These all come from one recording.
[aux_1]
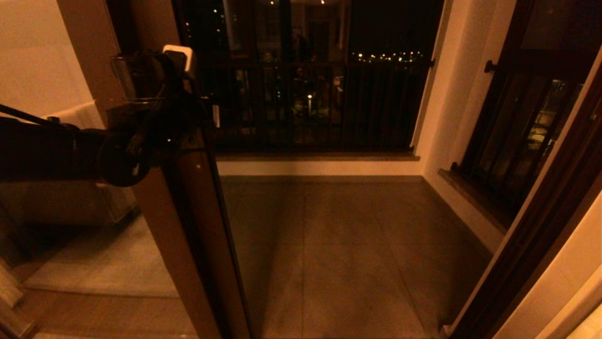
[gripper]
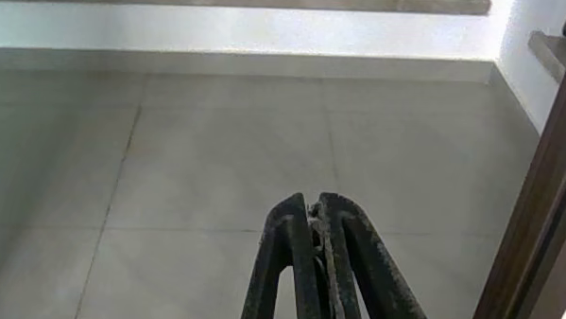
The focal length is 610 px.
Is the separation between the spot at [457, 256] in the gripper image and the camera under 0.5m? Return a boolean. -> false
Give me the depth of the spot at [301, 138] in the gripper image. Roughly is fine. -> 1.6m
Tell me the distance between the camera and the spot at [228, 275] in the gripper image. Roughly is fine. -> 1.2m
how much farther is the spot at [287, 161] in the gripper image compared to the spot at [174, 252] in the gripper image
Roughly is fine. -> 0.3m
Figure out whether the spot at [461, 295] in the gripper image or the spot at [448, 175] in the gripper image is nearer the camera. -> the spot at [461, 295] in the gripper image
